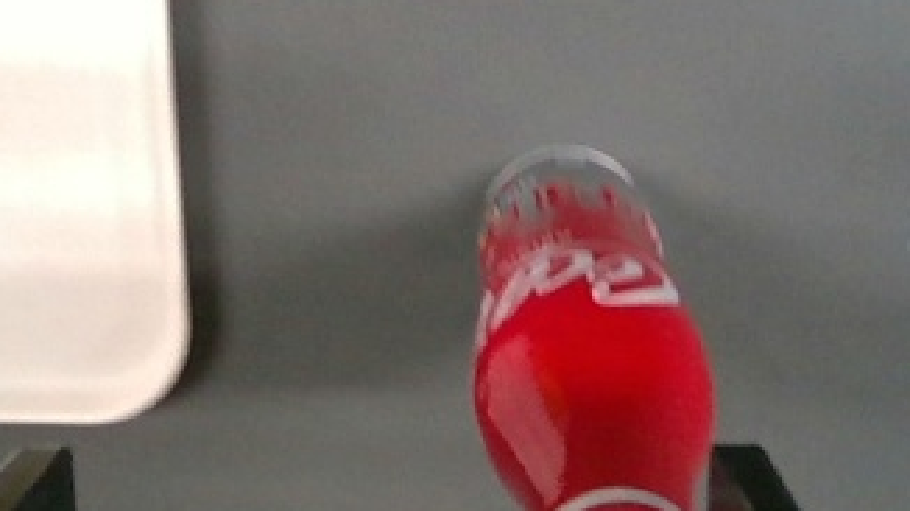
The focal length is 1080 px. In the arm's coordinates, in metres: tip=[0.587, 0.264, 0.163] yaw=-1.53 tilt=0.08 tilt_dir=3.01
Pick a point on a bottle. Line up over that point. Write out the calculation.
Bottle: pixel (593, 386)
Spot straight below the gripper: (425, 158)
Error right in the image ≈ 0.035 m
Error up in the image ≈ -0.008 m
Image right, in the arm's axes = (cos(yaw), sin(yaw)) = (cos(-1.53), sin(-1.53)) = (0.041, -0.999)
Image up, in the arm's axes = (-sin(yaw), cos(yaw)) = (0.999, 0.041)
Move = error right × image right + error up × image up = 0.035 × (0.041, -0.999) + (-0.008) × (0.999, 0.041) = (-0.007, -0.035) m
Target = tip + move = (0.587, 0.264) + (-0.007, -0.035) = (0.580, 0.229) m
Distance to move = √((-0.007)² + (-0.035)²) = 0.036 m
Lined up already (within 0.02 m)? 0.036 ≥ 0.02, so no
